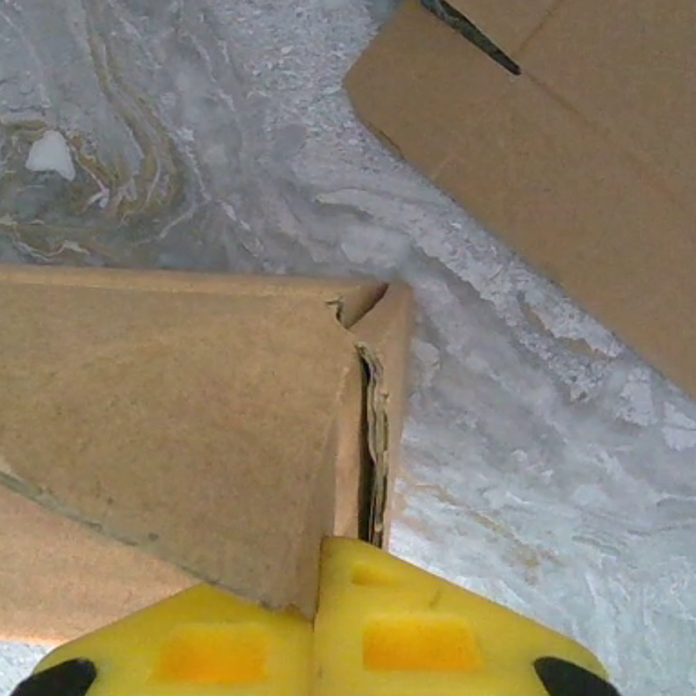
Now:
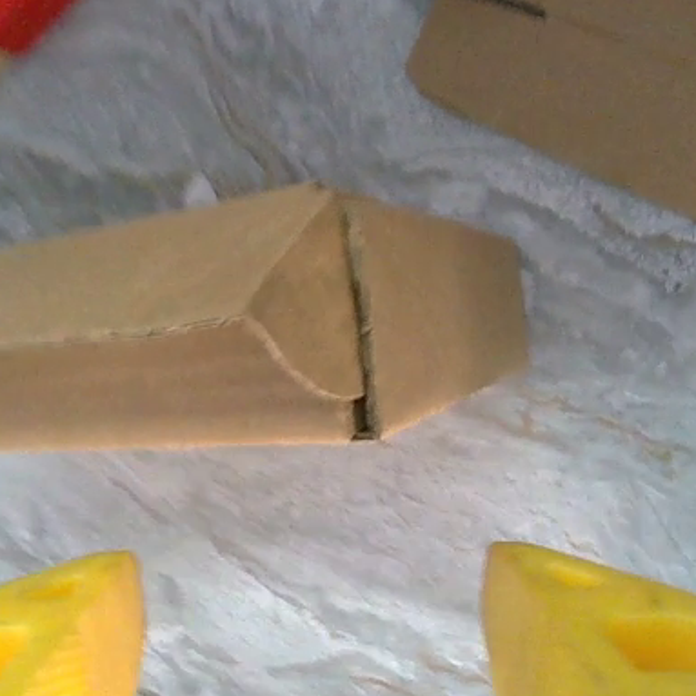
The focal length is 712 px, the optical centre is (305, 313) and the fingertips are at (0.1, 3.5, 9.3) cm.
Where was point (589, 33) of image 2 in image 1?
[559, 107]
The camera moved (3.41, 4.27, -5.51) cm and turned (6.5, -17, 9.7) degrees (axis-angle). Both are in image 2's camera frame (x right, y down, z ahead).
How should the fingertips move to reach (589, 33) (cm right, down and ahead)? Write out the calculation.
In image 1: (559, 107)
Lens distortion: small
With the camera's turn undone = (559, 107) rotated by (-6.5, 17, -9.7) degrees = (780, 103)
Disparity in x = 780 - 589 = 191 px
Pixels from centre = 780 - 305 = 475 px
Depth = (focal length * move right - pixels from centre * move ahead) / disparity = (712 * 3.41 - 475 * (-5.51)) / 191 = (2427.92 - (-2617.25)) / 191 = 5045.17 / 191 = 26.4 cm
Right of the camera = (x - centre x) * depth / focal length = (589 - 305) * 26.4 / 712 = 10.5 cm
Down from the camera = (y - centre y) * depth / focal length = (33 - 313) * 26.4 / 712 = -10.4 cm
Offset = (right, down, depth) - fingertips = (10.5, -10.4, 26.4) - (0.1, 3.5, 9.3) = (10.4, -13.9, 17.1) cm
Between the fingers? no
